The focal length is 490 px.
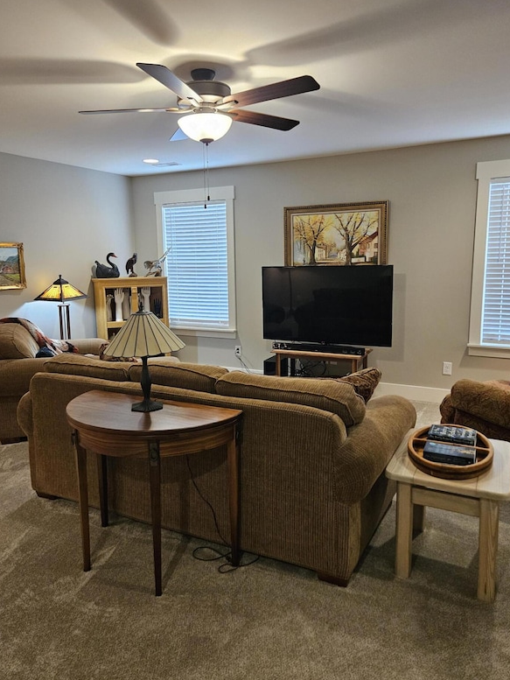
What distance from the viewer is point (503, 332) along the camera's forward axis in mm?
4584

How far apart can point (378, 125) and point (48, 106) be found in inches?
96.7

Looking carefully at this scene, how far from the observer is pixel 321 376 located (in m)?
5.30

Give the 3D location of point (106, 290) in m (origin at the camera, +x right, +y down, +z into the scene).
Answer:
(-1.75, -0.59, 5.77)

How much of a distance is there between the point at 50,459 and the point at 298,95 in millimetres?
2722

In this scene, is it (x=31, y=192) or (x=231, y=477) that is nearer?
(x=231, y=477)

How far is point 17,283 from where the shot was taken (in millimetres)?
4905

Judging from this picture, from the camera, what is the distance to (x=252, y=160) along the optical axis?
5304 millimetres

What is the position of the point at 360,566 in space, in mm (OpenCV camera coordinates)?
(494, 1058, 2314)

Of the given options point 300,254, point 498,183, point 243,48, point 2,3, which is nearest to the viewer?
point 2,3

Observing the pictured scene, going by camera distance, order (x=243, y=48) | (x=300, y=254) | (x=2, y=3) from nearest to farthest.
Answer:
(x=2, y=3) < (x=243, y=48) < (x=300, y=254)

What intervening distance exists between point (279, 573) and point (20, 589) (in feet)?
3.76

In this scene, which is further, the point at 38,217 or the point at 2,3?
the point at 38,217

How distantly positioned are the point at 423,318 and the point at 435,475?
3036 millimetres

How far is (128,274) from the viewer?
6.05m

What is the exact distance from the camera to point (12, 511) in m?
2.86

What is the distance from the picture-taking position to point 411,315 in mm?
4943

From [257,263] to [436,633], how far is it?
4.39 m

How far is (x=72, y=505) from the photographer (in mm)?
2922

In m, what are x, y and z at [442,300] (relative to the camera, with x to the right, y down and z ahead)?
(1.83, -0.38, 4.80)

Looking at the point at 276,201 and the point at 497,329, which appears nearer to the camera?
the point at 497,329

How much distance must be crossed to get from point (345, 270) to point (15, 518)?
3513mm

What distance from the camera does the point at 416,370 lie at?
5.00 m
